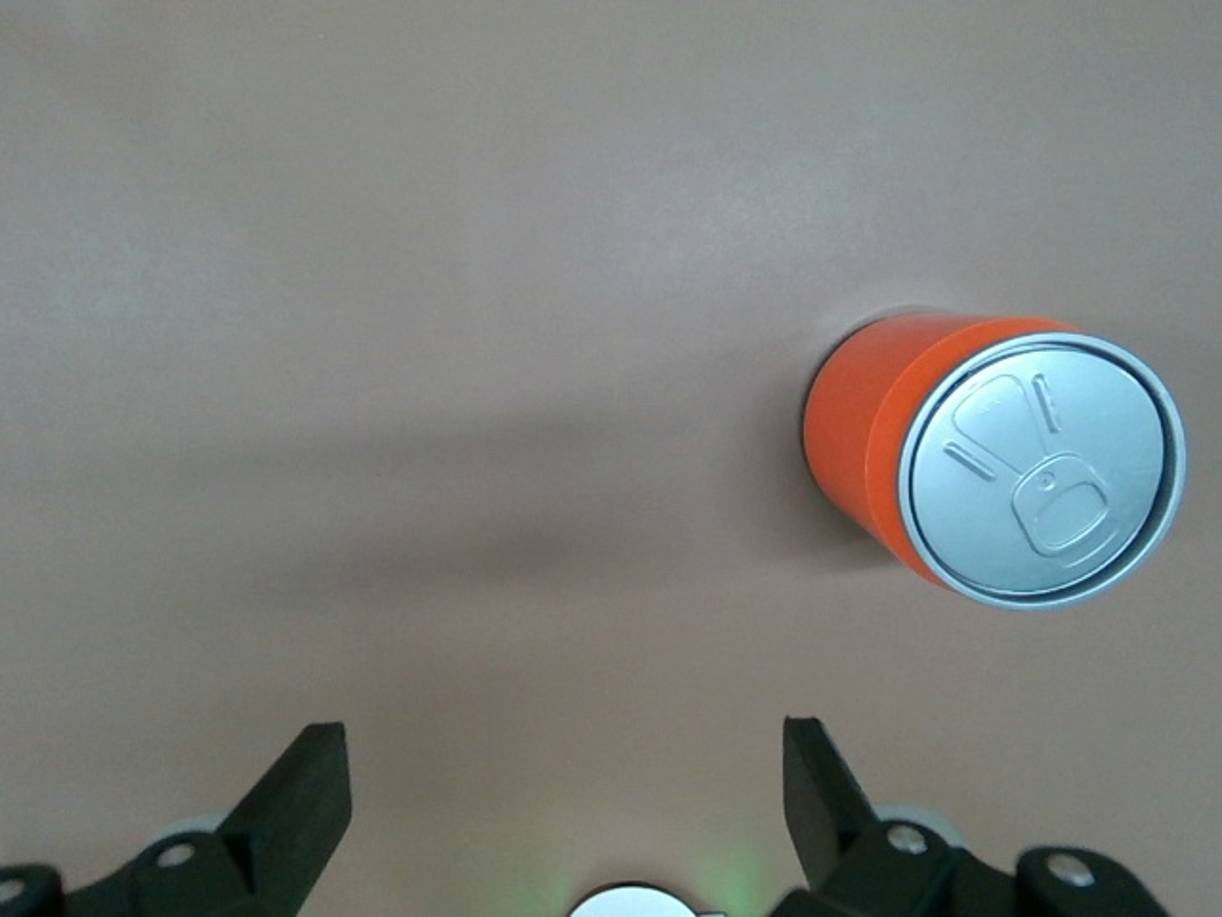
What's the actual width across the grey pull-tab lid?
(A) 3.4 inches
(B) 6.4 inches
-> B
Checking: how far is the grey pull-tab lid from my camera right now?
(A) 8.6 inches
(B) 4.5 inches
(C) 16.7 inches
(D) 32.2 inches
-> C
